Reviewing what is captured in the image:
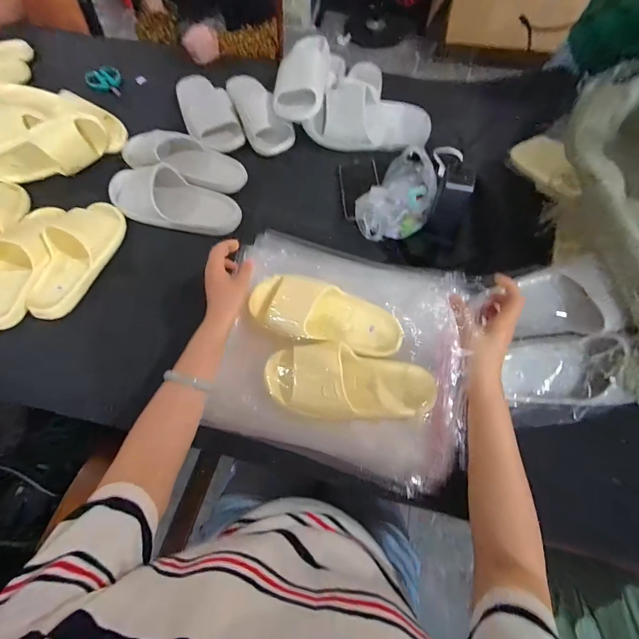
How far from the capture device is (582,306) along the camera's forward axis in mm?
475

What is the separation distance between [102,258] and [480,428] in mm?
682

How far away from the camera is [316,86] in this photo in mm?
725

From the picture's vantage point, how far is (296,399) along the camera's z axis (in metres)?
0.474

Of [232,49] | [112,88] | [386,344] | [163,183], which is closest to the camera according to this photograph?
[386,344]

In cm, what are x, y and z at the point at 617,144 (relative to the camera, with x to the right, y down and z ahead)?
(56.7, -33.2, 64.2)

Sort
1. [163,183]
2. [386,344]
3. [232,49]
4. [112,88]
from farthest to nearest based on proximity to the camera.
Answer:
1. [232,49]
2. [112,88]
3. [163,183]
4. [386,344]

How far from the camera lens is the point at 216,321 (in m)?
0.503

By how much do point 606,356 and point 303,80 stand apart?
754mm

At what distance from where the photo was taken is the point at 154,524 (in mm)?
359

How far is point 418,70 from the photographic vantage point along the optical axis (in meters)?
2.154

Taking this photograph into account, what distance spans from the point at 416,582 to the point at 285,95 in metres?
0.971

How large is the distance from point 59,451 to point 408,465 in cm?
84.6

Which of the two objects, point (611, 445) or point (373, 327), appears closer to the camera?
point (373, 327)

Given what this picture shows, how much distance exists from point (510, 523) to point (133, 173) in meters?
0.843

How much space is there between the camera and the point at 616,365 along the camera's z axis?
446 mm

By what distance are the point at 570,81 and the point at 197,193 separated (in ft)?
2.917

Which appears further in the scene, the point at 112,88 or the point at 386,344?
the point at 112,88

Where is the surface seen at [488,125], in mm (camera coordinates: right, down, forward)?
(411, -470, 821)

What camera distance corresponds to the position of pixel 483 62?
76.44 inches

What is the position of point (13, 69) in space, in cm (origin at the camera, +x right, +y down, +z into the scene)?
(-82.5, -67.3, 91.6)

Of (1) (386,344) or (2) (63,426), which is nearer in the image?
(1) (386,344)

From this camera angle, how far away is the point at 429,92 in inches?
38.31
